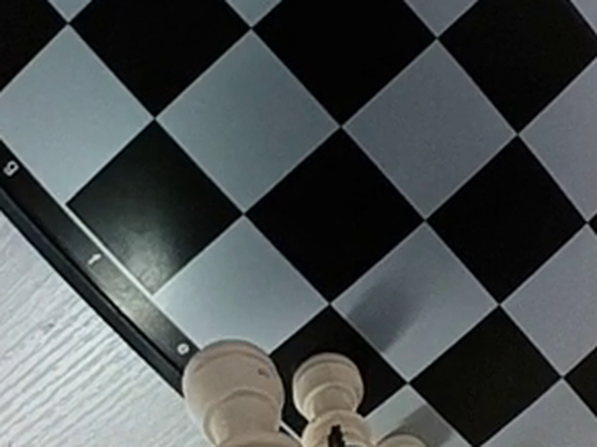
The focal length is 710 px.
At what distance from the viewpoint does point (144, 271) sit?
0.174 m

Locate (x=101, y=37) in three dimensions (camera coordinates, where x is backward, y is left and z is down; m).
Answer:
(-0.160, 0.047, -0.044)

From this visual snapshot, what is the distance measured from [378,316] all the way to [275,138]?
0.052 metres

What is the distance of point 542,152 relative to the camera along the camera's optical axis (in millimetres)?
171

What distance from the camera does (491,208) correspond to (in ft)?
0.569

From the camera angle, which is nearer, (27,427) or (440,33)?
(440,33)

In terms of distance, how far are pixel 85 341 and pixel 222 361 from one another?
0.283ft

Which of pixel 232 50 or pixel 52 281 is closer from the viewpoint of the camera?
pixel 232 50

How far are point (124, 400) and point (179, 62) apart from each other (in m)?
0.100

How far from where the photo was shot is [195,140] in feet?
0.546

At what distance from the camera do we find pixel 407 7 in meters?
0.161

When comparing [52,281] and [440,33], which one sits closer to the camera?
[440,33]

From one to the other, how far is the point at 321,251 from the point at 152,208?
42mm

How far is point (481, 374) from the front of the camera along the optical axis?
18.4 cm

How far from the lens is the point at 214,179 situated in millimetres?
169

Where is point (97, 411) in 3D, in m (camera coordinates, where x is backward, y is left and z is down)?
(-0.199, 0.058, 0.056)

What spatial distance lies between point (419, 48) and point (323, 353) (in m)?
0.080

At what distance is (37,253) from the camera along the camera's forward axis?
0.613 ft

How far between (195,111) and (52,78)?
0.036 metres

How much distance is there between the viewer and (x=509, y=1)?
0.161 m

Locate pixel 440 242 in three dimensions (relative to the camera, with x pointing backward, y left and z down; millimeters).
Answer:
(-175, -35, 5)
